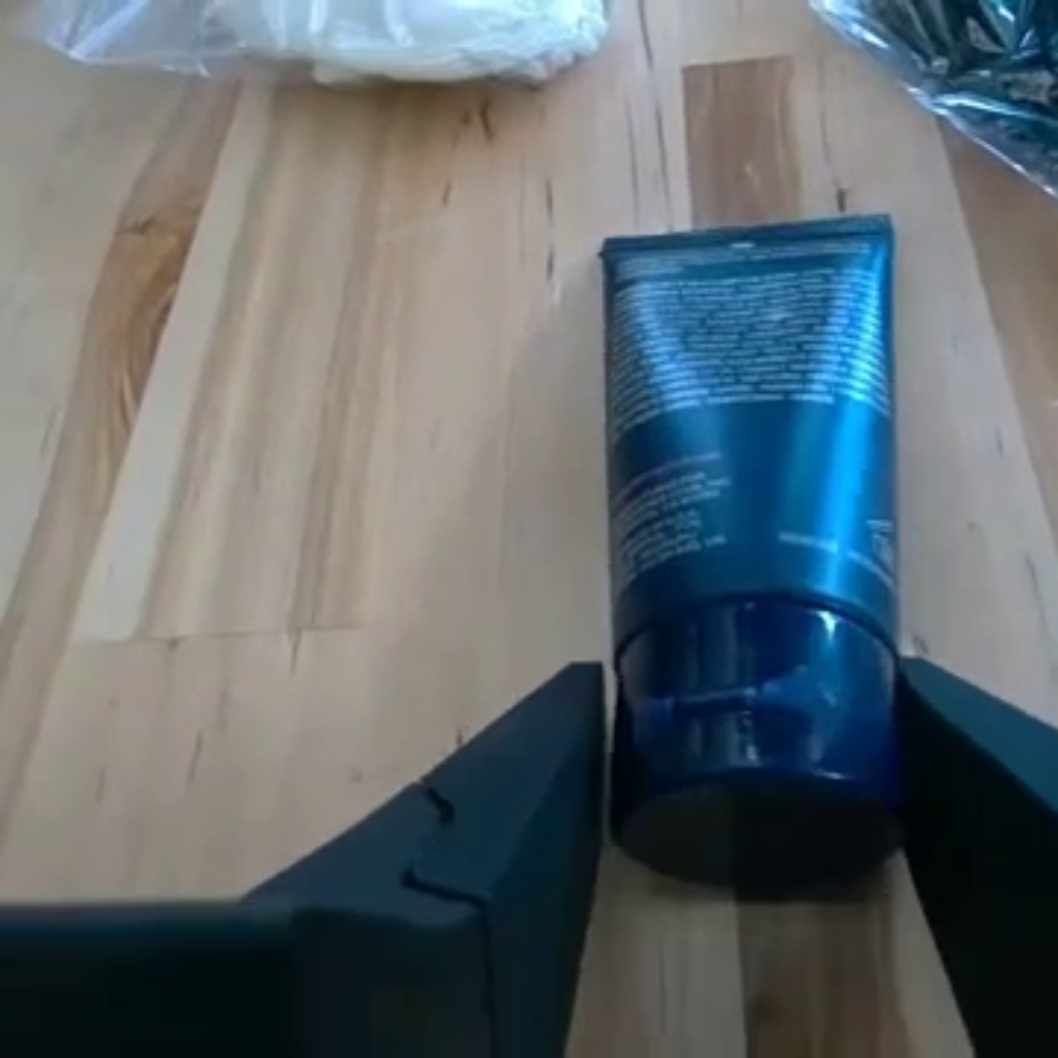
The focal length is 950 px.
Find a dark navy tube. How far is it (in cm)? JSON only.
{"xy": [745, 307], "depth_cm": 11.9}
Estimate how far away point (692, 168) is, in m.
0.16
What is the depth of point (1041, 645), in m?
0.12
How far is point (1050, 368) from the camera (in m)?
0.14
